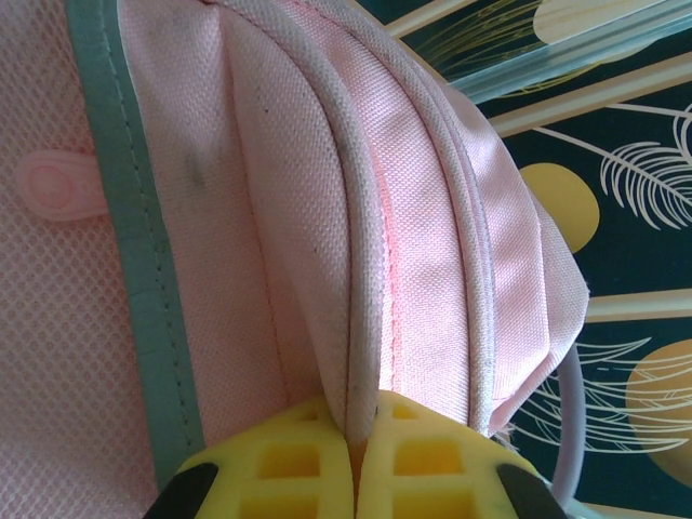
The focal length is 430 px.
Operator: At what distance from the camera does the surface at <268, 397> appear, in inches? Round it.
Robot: Approximately 4 in.
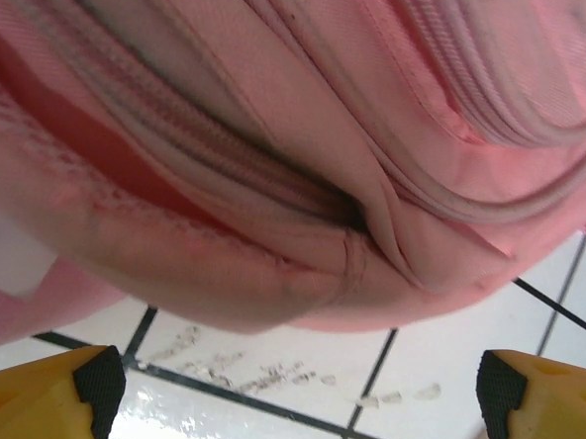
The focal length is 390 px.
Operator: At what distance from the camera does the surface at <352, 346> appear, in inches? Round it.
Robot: Approximately 7 in.
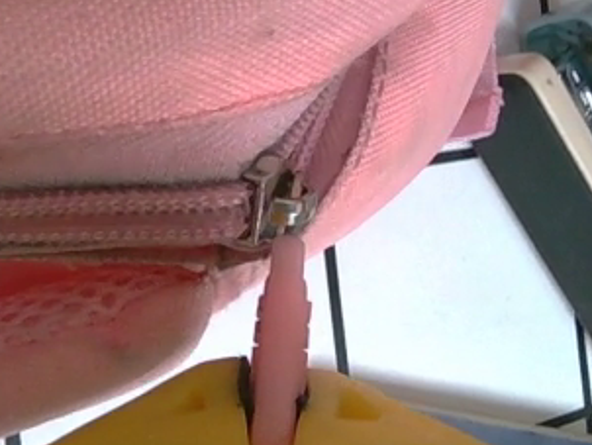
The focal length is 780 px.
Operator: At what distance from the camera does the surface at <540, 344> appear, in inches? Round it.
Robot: Approximately 11 in.
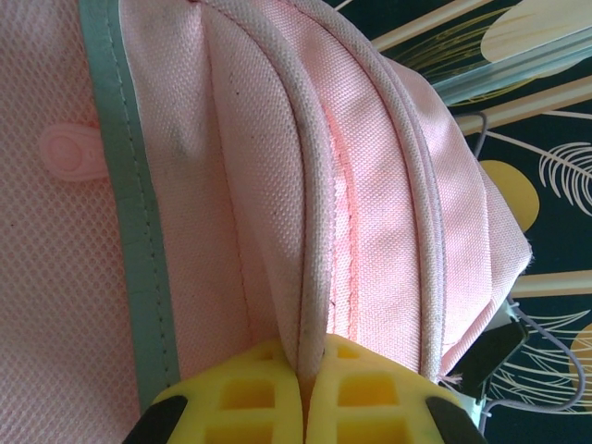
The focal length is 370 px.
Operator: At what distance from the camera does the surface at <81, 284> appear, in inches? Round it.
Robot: Approximately 4 in.
